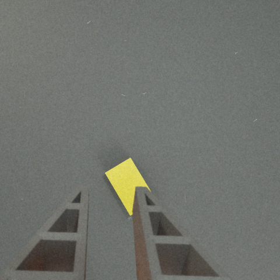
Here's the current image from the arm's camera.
How far left/right must the TCP travel to sit in line with the block seen at <126, 182>? In m, please. Answer in JSON. Count right as positive. Answer: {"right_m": 0.027}
Robot self-check: advance 0.091m in gripper direction; still short of the block seen at <126, 182>? Answer in JSON. Answer: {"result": true}
